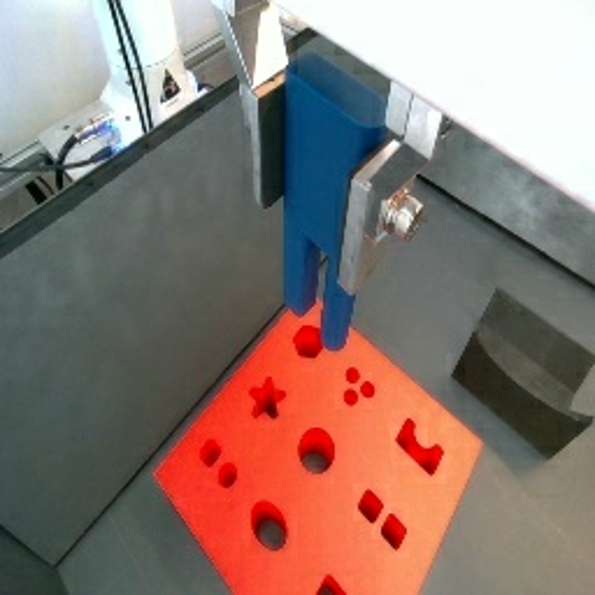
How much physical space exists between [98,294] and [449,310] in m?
0.43

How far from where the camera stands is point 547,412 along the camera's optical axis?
0.37 metres

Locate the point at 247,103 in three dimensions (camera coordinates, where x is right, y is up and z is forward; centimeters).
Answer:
(-1.5, 5.3, 12.9)

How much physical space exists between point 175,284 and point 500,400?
1.253ft

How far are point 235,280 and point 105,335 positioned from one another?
0.15 meters

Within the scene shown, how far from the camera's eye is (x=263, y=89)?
127mm

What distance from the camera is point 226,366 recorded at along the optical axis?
17.77 inches

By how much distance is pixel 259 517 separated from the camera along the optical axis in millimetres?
347

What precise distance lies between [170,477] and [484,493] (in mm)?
323

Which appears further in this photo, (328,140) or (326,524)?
(326,524)

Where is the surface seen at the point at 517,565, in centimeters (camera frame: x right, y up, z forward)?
(22.0, -19.4, 35.0)

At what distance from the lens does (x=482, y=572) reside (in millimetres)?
348

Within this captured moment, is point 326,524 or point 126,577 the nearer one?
point 326,524

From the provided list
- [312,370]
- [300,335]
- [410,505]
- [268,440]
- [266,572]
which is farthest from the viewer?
[300,335]

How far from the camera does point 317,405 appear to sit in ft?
1.24

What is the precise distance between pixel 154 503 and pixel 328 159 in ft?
1.18

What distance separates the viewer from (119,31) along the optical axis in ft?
1.56

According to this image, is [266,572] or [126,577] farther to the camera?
[126,577]

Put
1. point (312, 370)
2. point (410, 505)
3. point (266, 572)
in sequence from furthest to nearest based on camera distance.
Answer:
point (312, 370) → point (410, 505) → point (266, 572)

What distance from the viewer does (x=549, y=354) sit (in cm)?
43.8

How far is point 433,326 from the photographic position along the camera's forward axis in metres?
0.48

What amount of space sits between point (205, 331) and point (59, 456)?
17.3cm

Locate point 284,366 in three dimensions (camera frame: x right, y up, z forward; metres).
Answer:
(-0.006, -0.055, 0.401)
